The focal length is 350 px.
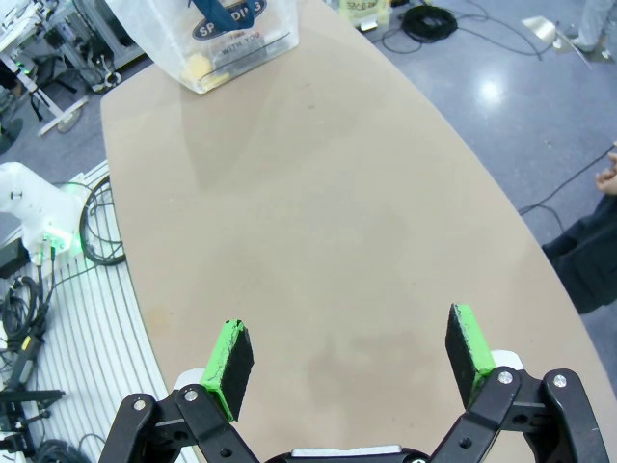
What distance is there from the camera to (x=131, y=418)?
0.075 metres

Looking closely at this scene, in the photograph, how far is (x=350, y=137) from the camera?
464mm

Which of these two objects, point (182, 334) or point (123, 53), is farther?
point (123, 53)

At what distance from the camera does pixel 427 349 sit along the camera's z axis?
14.27 inches

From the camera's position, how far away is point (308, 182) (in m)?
0.449

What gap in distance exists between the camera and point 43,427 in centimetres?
45.4

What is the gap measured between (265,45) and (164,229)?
331 mm

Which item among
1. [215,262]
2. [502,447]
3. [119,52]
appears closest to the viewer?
[502,447]

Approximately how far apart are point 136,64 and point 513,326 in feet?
5.103

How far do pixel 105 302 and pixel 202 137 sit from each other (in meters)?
0.334

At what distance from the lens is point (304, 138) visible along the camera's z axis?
473 mm

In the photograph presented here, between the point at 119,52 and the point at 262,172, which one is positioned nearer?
the point at 262,172

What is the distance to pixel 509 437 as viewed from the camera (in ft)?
1.000

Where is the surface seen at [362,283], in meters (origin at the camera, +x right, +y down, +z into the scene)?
(0.062, 0.052, 0.398)

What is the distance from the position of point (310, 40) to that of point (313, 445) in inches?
23.83

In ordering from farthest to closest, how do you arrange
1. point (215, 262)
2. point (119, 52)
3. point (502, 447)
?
point (119, 52) > point (215, 262) > point (502, 447)

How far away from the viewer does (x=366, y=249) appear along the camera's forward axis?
412mm

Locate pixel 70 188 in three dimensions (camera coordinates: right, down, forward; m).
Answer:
(-0.536, -0.111, 0.655)

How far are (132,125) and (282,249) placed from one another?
1.249ft

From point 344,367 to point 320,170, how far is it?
247 millimetres

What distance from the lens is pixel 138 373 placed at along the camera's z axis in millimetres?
489

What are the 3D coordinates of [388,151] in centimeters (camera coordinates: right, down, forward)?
(10.5, -11.4, 44.9)
